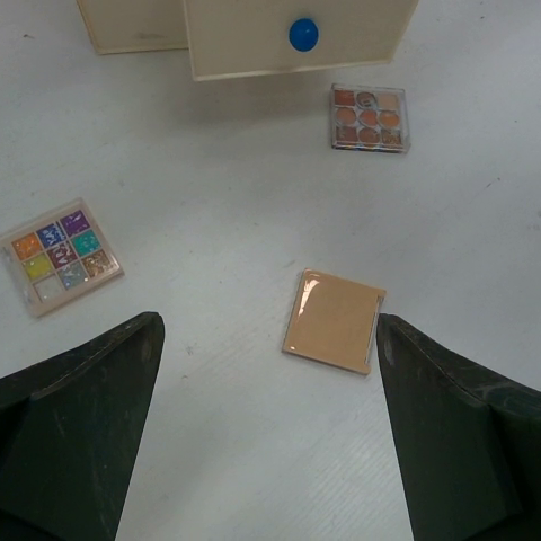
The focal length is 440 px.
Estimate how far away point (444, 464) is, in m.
0.087
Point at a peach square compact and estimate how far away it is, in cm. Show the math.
Pixel: (336, 321)
Opposite edges: (325, 363), (345, 280)
Span in pixels = √((345 − 325)² + (363 − 280)²) = 85 px
True span ≈ 6.7 cm
Distance = focal length × true span ÷ span in pixels = 440 × 6.7 ÷ 85 = 34.7 cm
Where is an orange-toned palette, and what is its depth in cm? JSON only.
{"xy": [367, 117], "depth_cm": 40.6}
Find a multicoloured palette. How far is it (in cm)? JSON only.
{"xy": [58, 254], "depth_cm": 33.6}
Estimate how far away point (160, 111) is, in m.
0.391
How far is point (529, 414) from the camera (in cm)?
6.5
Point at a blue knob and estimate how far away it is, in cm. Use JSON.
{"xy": [303, 33], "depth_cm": 28.0}
